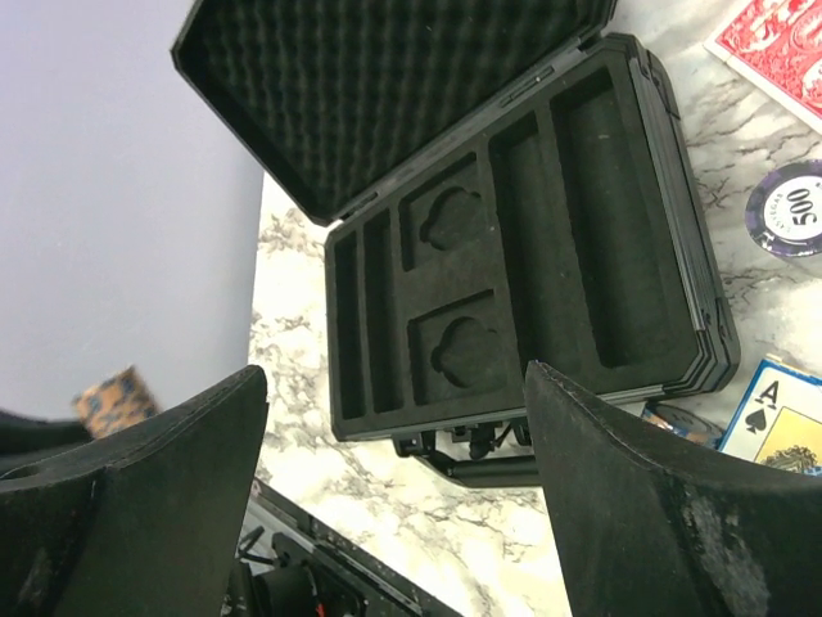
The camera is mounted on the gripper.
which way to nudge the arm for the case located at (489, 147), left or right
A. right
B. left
A. right

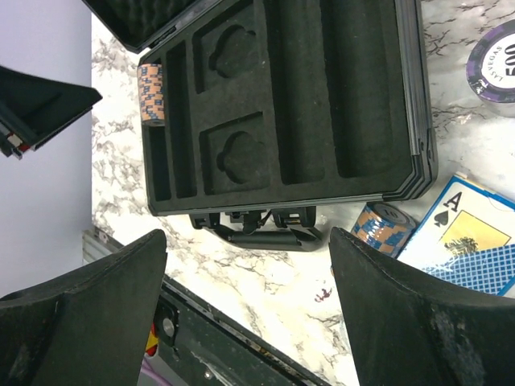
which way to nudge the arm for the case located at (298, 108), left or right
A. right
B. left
A. right

